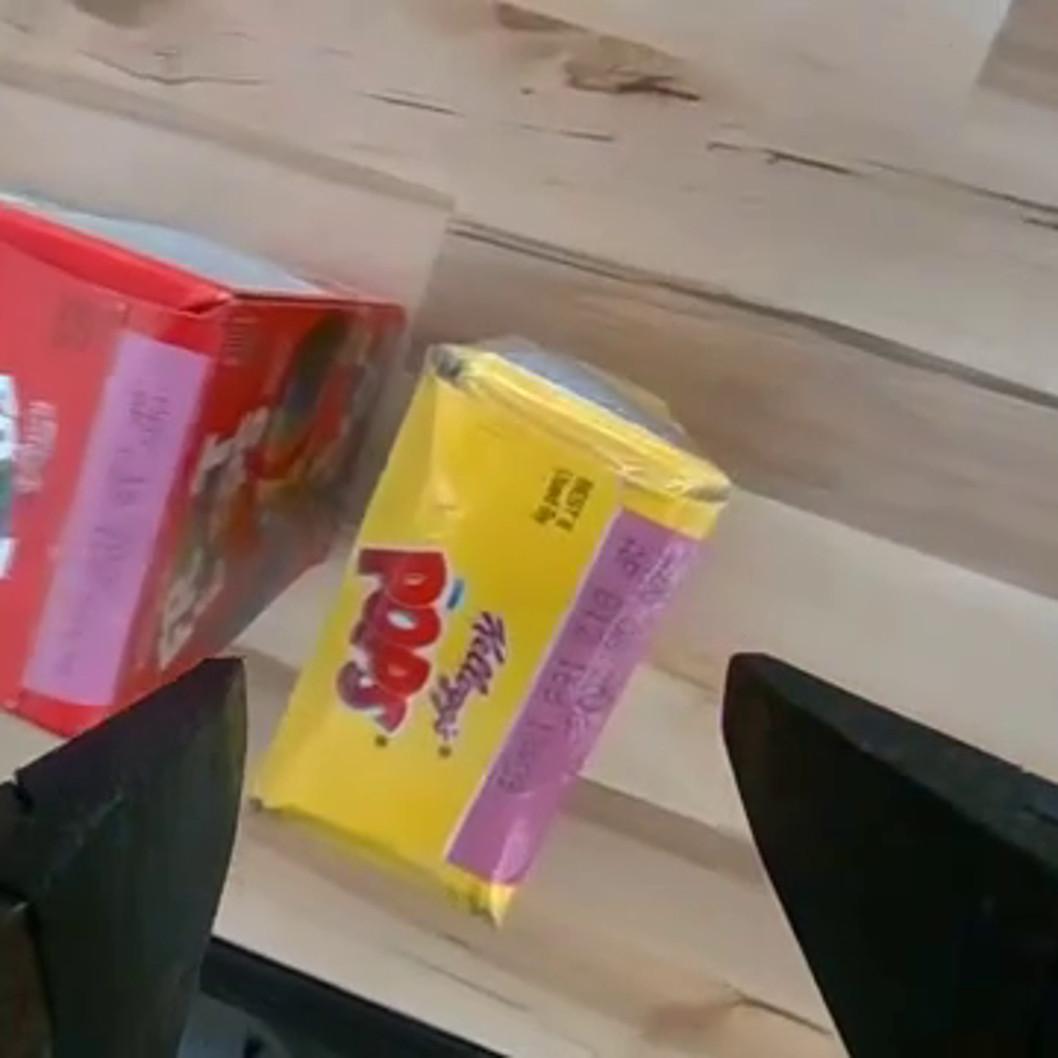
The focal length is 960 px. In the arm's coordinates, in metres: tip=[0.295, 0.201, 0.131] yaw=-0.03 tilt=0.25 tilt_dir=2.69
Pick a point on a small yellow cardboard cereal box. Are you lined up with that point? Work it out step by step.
Small yellow cardboard cereal box: pixel (548, 501)
Where the gripper would land: (518, 639)
Error right in the image: about 0.003 m
Error up in the image: about 0.018 m
Image right, in the arm's axes = (cos(yaw), sin(yaw)) = (cos(-0.03), sin(-0.03)) = (1.000, -0.030)
Image up, in the arm's axes = (-sin(yaw), cos(yaw)) = (0.030, 1.000)
Move = error right * image right + error up * image up = 0.003 * (1.000, -0.030) + 0.018 * (0.030, 1.000) = (0.004, 0.018) m
Target = tip + move = (0.295, 0.201) + (0.004, 0.018) = (0.299, 0.219) m
Length of the move = sqrt(0.004^2 + 0.018^2) = 0.018 m
Lined up (within 0.02 m)? 0.018 < 0.02, so yes
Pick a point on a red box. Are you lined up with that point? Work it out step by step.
Red box: pixel (148, 380)
Where the gripper would land: (518, 639)
Error right in the image: about -0.050 m
Error up in the image: about 0.033 m
Image right, in the arm's axes = (cos(yaw), sin(yaw)) = (cos(-0.03), sin(-0.03)) = (1.000, -0.030)
Image up, in the arm's axes = (-sin(yaw), cos(yaw)) = (0.030, 1.000)
Move = error right * image right + error up * image up = -0.050 * (1.000, -0.030) + 0.033 * (0.030, 1.000) = (-0.049, 0.035) m
Target = tip + move = (0.295, 0.201) + (-0.049, 0.035) = (0.246, 0.236) m
Length of the move = sqrt((-0.049)^2 + 0.035^2) = 0.060 m
Lined up (within 0.02 m)? 0.060 >= 0.02, so no
